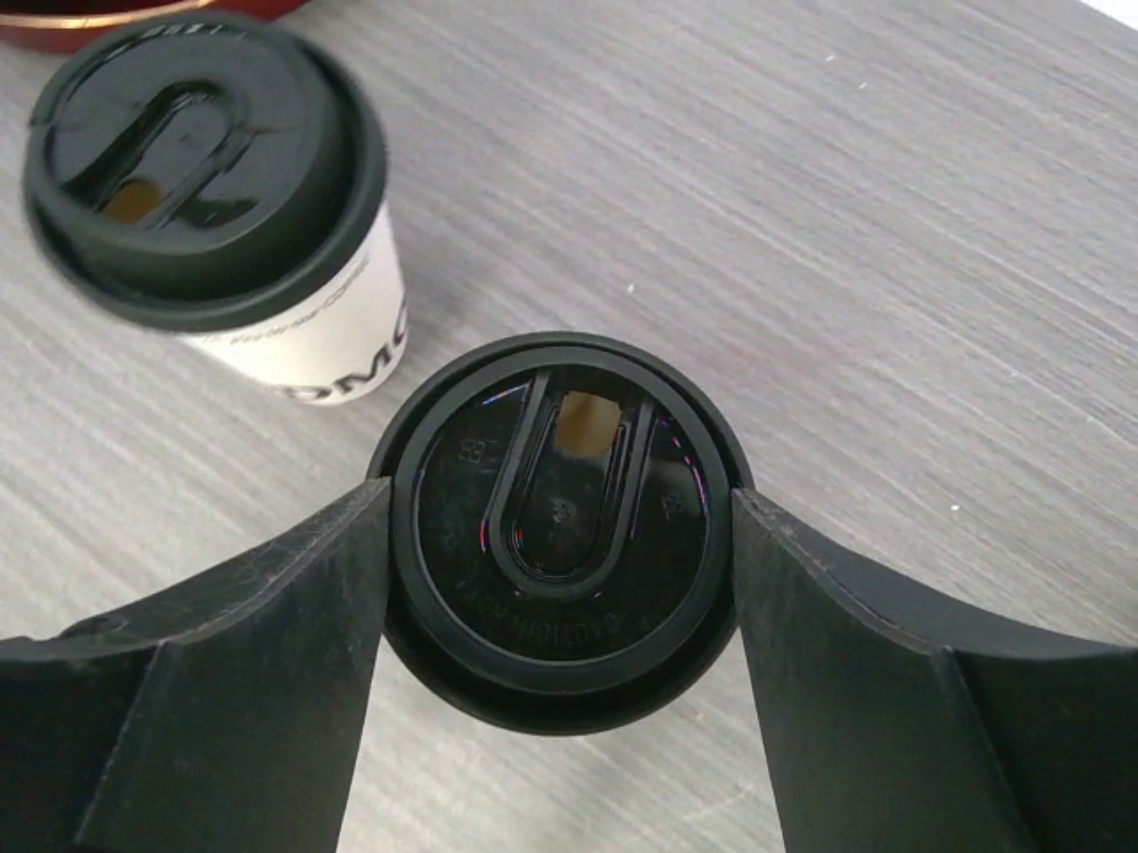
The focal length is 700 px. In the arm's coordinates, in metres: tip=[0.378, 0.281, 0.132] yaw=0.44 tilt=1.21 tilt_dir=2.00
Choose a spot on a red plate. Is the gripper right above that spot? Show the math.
Red plate: pixel (64, 31)
Going straight down, the gripper lands at: (558, 509)
Gap right in the image ≈ -0.211 m
Gap up in the image ≈ 0.220 m
Image right, in the arm's axes = (cos(yaw), sin(yaw)) = (cos(0.44), sin(0.44)) = (0.905, 0.426)
Image up, in the arm's axes = (-sin(yaw), cos(yaw)) = (-0.426, 0.905)
Move = gap right × image right + gap up × image up = -0.211 × (0.905, 0.426) + 0.220 × (-0.426, 0.905) = (-0.285, 0.109) m
New position = tip + move = (0.378, 0.281) + (-0.285, 0.109) = (0.093, 0.390) m
Distance to move = √((-0.285)² + 0.109²) = 0.305 m
Lined up (within 0.02 m)? 0.305 ≥ 0.02, so no
